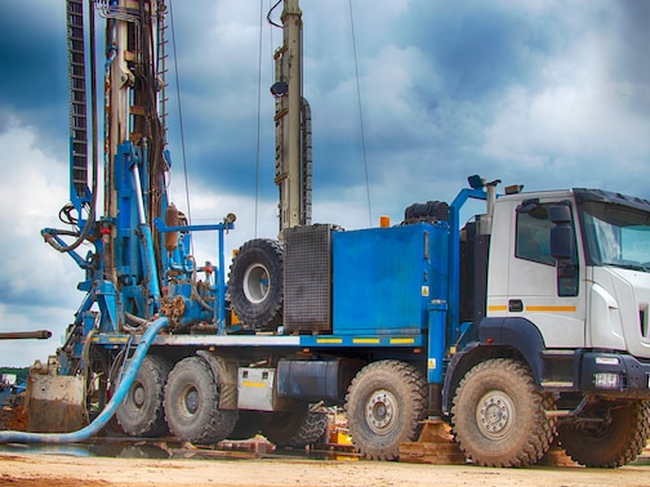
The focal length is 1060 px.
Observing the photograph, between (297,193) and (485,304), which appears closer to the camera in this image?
(485,304)

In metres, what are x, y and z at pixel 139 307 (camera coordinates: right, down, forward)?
(-3.46, 1.20, 19.82)

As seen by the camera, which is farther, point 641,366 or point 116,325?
point 116,325

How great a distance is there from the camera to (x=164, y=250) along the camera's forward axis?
794 inches

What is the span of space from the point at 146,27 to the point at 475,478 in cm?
1332

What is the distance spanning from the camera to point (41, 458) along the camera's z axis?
12.7 m

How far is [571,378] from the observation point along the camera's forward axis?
38.6 feet

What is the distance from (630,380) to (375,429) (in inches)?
137

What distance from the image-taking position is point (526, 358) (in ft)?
39.8

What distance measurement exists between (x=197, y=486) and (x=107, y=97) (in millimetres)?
13351

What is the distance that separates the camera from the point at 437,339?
13.3 metres

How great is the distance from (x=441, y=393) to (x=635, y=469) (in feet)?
8.62

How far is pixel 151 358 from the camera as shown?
17829 millimetres

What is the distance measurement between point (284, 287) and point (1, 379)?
11908mm

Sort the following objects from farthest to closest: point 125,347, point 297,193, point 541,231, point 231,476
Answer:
1. point 297,193
2. point 125,347
3. point 541,231
4. point 231,476

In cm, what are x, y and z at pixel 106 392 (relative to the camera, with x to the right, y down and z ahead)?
(-396, 270, 1919)

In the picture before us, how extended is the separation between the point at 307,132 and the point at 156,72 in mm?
4292

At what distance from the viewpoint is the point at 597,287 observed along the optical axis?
11784 mm

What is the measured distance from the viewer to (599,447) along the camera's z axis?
13.4m

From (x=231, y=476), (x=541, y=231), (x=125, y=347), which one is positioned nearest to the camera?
(x=231, y=476)

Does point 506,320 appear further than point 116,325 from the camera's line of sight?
No

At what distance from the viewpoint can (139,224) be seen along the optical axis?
20001mm

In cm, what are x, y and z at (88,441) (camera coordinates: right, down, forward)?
(-399, 334, 1786)
